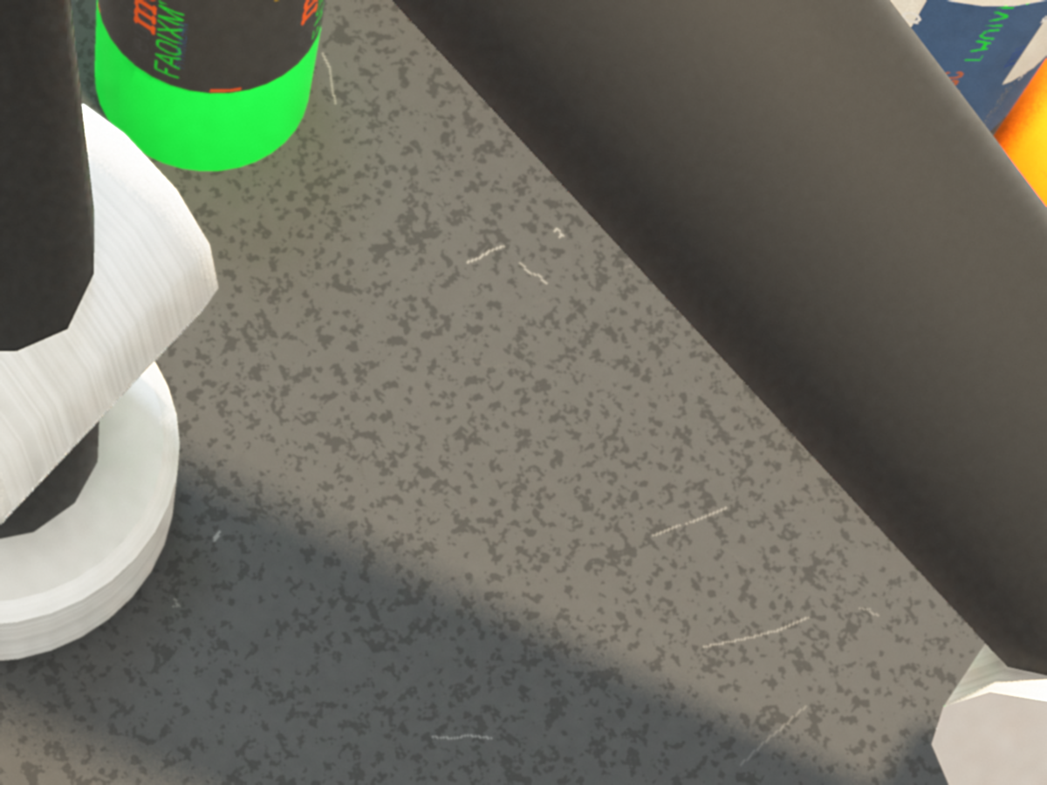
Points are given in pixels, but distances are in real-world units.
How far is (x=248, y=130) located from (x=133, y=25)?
0.050m

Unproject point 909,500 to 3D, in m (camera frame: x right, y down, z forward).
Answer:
(0.061, 0.017, 0.365)

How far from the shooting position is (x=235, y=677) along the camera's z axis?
22.97 inches

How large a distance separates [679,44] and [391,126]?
358 mm

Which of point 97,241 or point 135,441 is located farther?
point 135,441

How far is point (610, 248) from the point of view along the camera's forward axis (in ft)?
2.153

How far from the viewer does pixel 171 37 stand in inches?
23.13

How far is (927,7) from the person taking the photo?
1.711 ft

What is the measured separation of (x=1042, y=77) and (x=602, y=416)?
0.502 ft

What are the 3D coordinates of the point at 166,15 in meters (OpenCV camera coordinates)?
(-0.089, -0.094, 0.580)

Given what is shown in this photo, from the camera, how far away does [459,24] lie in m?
0.310

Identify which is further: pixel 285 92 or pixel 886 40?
pixel 285 92

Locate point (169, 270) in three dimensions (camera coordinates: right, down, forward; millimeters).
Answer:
(-75, -26, 494)

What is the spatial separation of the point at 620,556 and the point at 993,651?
0.223 metres

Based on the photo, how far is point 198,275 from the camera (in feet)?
1.653

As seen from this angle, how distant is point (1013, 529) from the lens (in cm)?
36.6

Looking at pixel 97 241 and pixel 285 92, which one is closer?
pixel 97 241

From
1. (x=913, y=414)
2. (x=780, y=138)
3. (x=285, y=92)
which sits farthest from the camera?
(x=285, y=92)

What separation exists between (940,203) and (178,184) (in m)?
0.344

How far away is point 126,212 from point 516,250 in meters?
0.184

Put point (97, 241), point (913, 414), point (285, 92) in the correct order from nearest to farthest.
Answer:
point (913, 414) → point (97, 241) → point (285, 92)

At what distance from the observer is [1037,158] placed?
63.4 centimetres

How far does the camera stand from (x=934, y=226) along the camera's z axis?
1.101 feet
